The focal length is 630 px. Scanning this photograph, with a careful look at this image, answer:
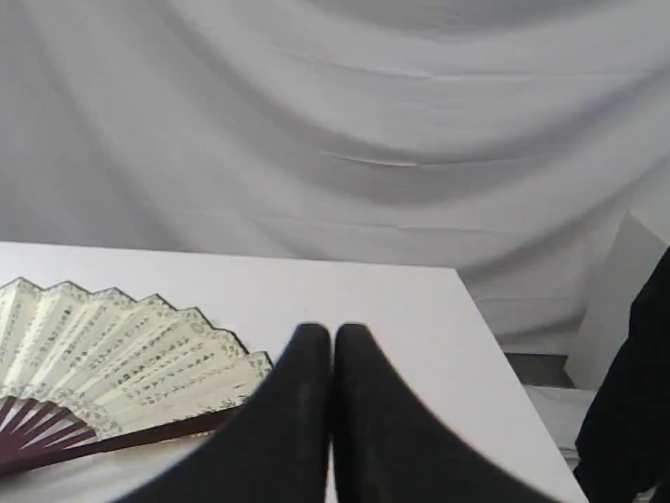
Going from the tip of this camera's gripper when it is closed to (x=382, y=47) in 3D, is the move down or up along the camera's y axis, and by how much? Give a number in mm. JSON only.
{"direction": "up", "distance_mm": 529}

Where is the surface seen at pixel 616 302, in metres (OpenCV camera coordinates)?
(0.786, 0.140, 1.805)

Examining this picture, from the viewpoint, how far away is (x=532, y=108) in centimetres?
168.9

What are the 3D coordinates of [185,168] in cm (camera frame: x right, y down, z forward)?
(-38.4, -21.3, 163.7)

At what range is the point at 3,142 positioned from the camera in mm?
1534

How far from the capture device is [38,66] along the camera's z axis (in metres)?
1.460

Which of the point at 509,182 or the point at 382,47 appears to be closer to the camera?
the point at 382,47

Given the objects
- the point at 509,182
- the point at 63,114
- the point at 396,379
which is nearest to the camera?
the point at 396,379

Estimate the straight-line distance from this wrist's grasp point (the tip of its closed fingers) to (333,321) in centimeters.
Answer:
68.4

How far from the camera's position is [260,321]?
0.782 meters

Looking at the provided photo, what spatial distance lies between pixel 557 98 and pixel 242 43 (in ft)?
2.740

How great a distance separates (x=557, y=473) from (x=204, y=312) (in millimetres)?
424

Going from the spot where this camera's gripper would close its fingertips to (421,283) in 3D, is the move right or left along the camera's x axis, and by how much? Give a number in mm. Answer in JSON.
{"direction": "right", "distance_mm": 122}

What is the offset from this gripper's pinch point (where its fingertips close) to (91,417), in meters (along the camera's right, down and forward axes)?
(-0.223, 0.128, 0.477)

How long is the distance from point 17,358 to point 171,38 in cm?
101.7

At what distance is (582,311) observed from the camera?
6.701 ft

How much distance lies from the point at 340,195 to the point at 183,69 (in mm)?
524

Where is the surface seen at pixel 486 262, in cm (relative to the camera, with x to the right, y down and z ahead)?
(44.8, 3.2, 190.1)

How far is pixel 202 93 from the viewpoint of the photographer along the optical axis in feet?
5.096

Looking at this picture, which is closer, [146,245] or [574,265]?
[146,245]

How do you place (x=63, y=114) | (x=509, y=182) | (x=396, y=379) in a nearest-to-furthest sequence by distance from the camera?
1. (x=396, y=379)
2. (x=63, y=114)
3. (x=509, y=182)

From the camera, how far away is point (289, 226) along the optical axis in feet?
5.786

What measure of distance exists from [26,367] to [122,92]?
1.018m

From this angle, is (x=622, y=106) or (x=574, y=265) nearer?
(x=622, y=106)

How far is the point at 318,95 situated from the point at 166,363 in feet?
3.471

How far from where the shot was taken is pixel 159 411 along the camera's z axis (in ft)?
2.035

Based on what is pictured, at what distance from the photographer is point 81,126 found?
5.059ft
